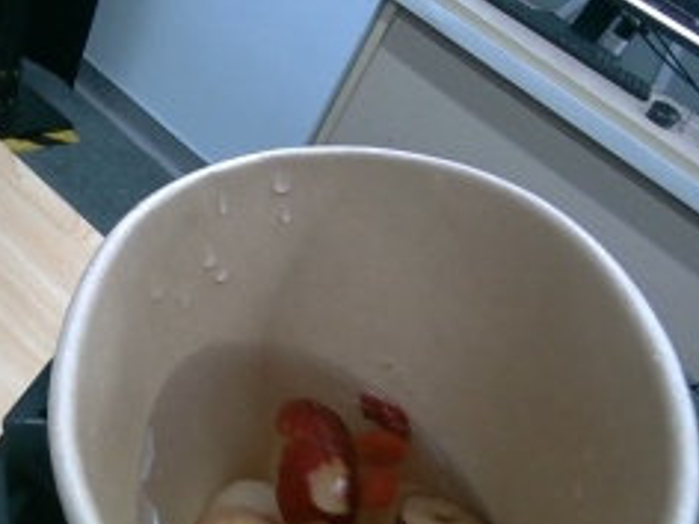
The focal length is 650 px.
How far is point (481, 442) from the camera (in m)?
0.116
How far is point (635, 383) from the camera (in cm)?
7.8
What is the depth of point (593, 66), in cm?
138.3
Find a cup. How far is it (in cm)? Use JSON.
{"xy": [395, 294], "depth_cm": 12.0}
